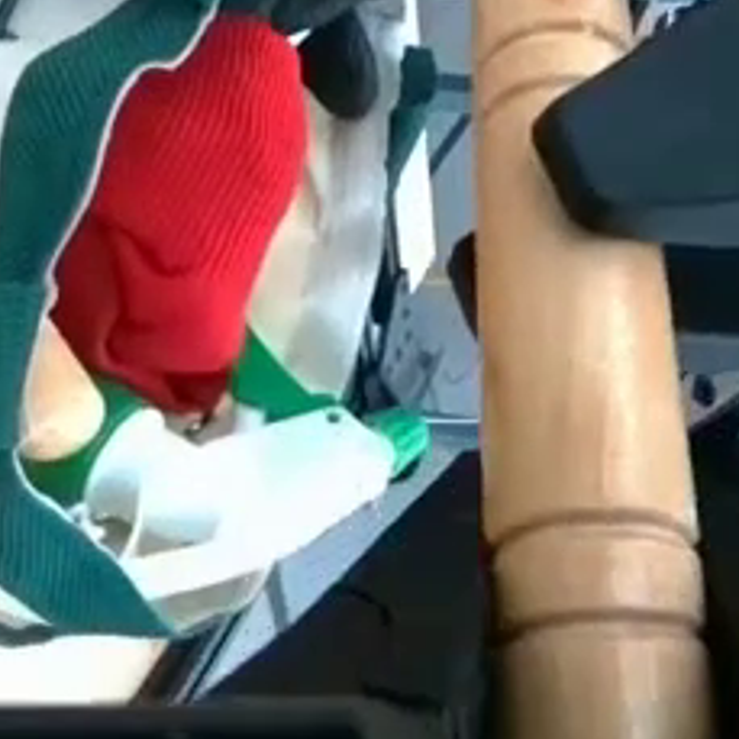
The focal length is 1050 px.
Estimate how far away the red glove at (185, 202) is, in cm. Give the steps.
Actual size: about 8.6 cm
Opposite edges: (122, 382), (251, 17)
Size in pixels = sqrt((251 - 122)^2 + (382 - 17)^2) = 387 px
Depth = focal length * actual size / size in pixels = 1050 * 8.6 / 387 = 23.3 cm
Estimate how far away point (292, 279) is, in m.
0.28
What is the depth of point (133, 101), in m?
0.22
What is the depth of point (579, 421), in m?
0.08
